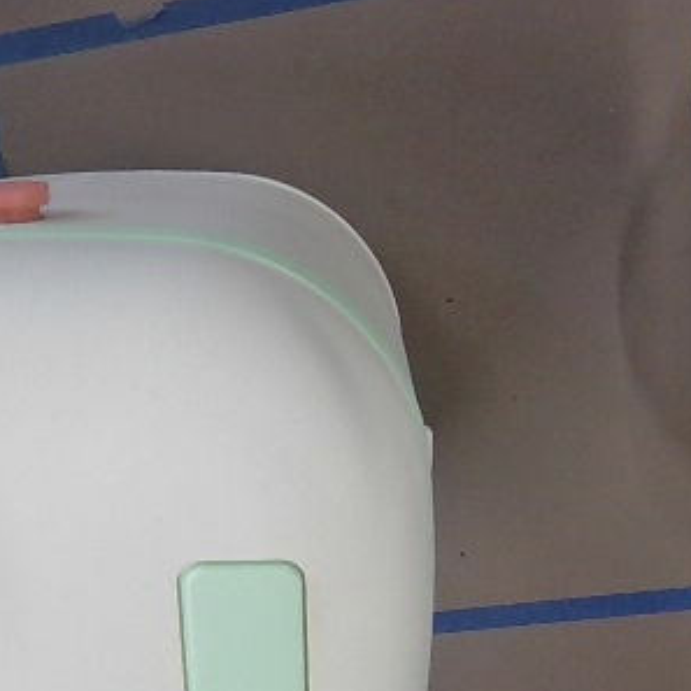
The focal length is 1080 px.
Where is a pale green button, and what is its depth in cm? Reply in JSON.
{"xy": [243, 613], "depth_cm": 22.0}
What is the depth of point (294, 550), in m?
0.216
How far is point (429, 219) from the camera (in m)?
0.371
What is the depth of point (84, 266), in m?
0.214
